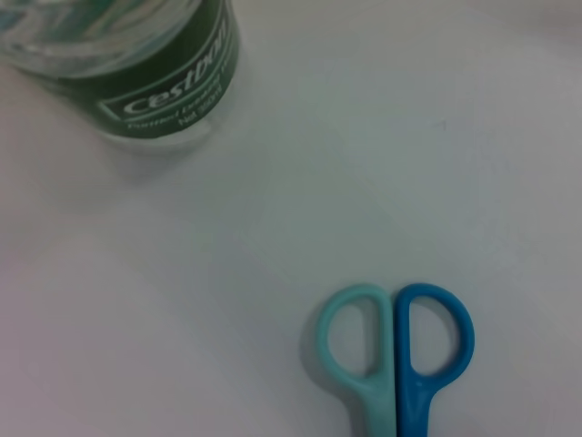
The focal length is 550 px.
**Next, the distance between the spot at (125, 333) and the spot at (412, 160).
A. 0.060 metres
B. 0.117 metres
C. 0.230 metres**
B

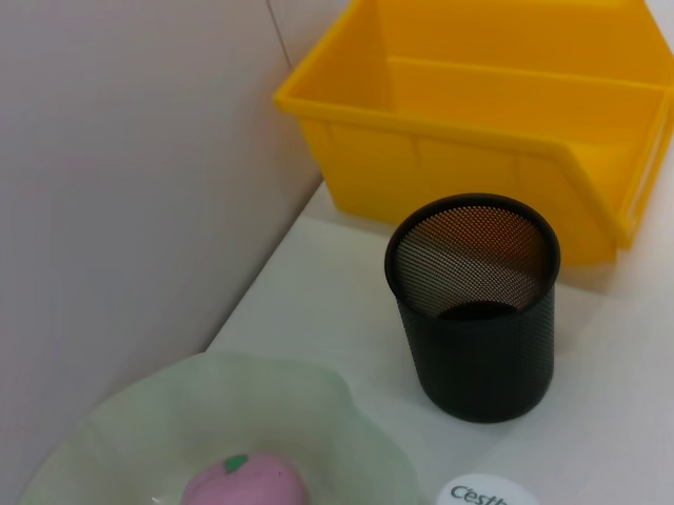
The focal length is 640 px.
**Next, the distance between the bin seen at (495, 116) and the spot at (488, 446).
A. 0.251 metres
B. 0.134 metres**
A

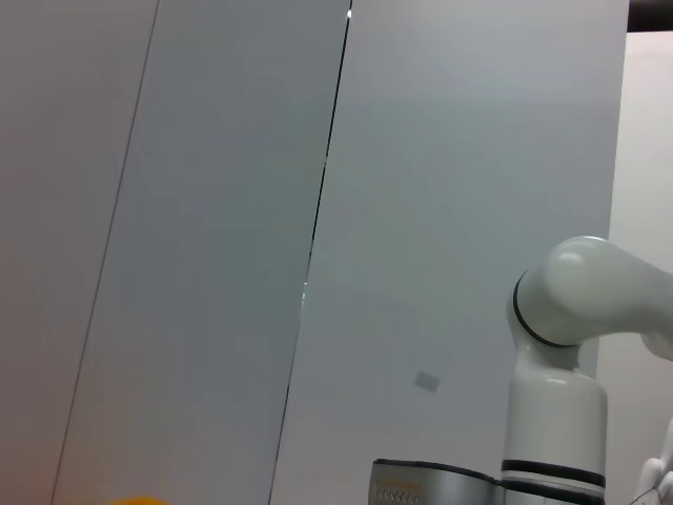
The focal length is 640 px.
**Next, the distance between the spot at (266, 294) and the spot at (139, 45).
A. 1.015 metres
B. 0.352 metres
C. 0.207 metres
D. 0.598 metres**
B

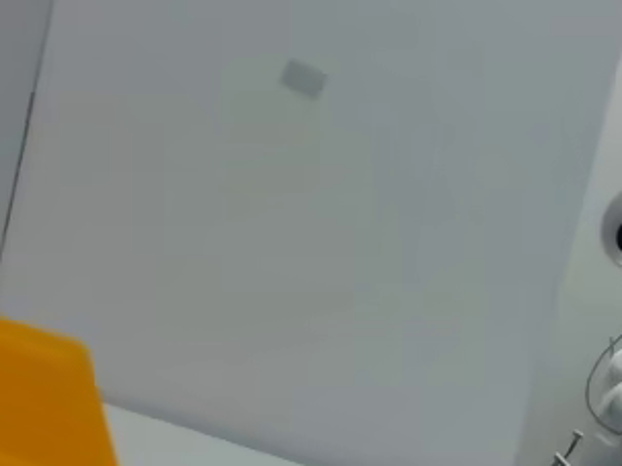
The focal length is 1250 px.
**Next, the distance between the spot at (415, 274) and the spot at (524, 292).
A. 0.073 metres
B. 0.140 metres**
A

